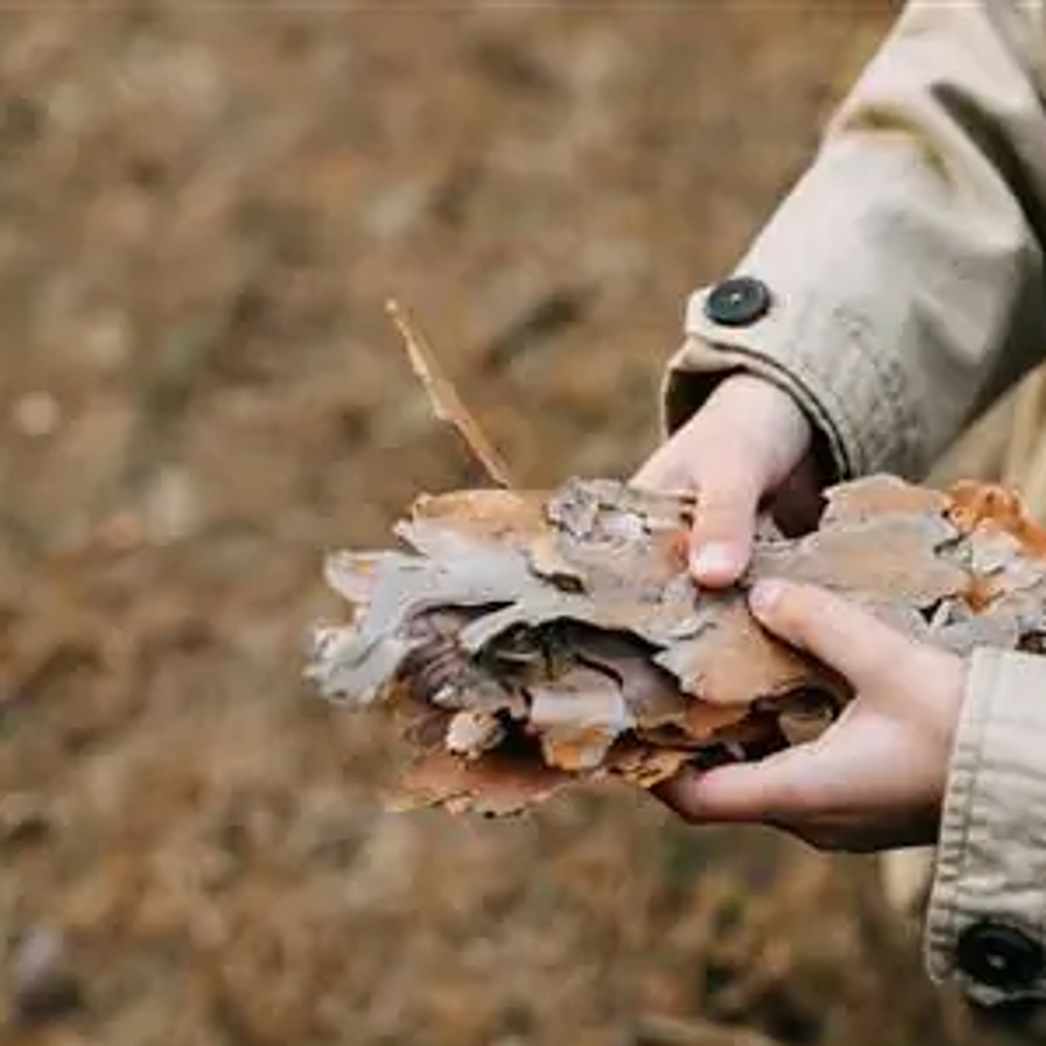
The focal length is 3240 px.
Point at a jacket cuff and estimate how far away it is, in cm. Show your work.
Position in the image: (1016, 827)
Edges: (988, 1002), (1040, 659)
Size in pixels = sqrt((1040 - 988)^2 + (1002 - 659)^2) = 347 px
True size: about 9.1 cm
Distance = focal length * true size / size in pixels = 3240 * 9.1 / 347 = 85.0 cm
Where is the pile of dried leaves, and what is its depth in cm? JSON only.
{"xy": [659, 648], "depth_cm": 90.0}
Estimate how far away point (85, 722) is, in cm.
145.2
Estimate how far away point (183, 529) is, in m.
1.544
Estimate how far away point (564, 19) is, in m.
1.828
